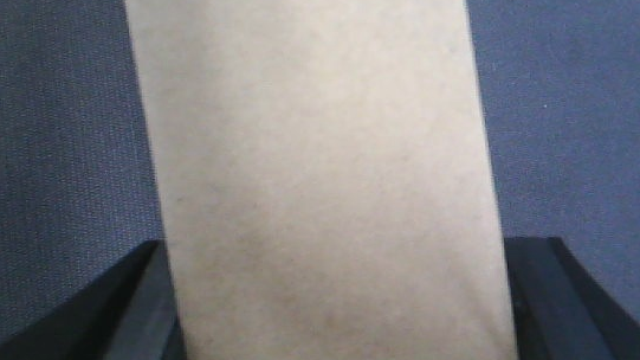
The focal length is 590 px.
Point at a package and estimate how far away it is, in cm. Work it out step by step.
Pixel: (309, 114)
Edges: (154, 159), (481, 109)
Size in pixels = √((481 - 154)² + (159 - 109)²) = 331 px
Physical size ≈ 5.0 cm
Distance from the camera = focal length × physical size / size in pixels = 590 × 5.0 / 331 = 8.9 cm
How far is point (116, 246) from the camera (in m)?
0.274
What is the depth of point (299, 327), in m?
0.083
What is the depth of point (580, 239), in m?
0.359
